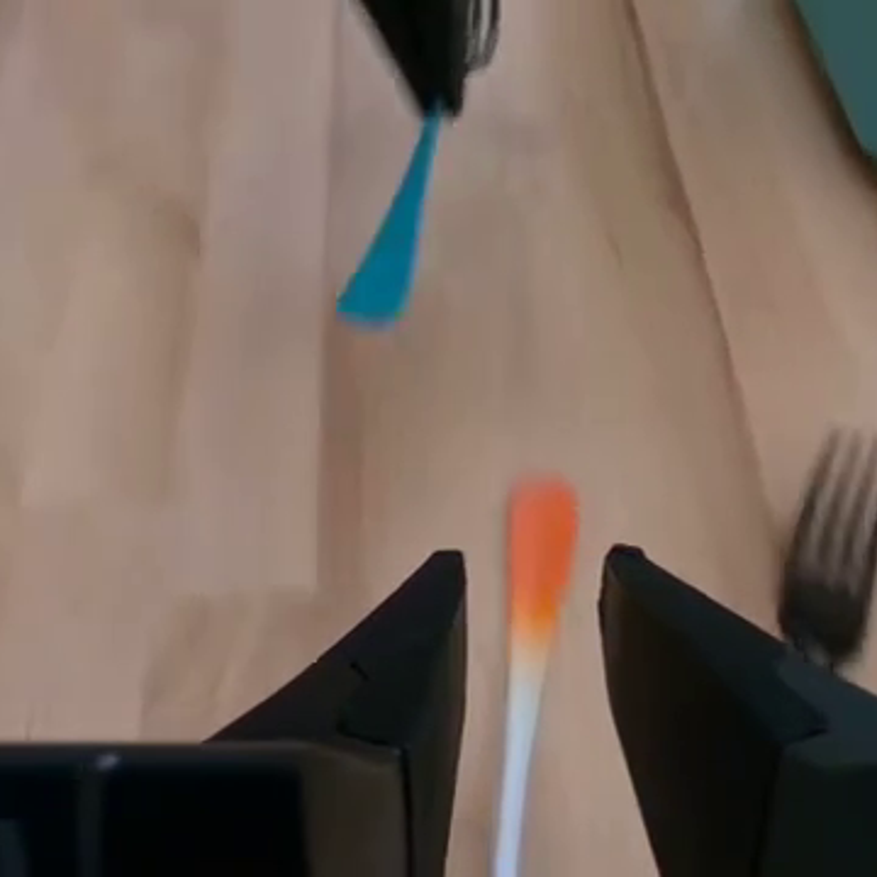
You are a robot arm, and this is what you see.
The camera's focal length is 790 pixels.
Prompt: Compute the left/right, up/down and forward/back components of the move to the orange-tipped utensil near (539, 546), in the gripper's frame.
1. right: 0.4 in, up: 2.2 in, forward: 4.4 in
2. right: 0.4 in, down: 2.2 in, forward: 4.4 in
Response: 2

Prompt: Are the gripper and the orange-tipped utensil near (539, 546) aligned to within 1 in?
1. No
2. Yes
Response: 1

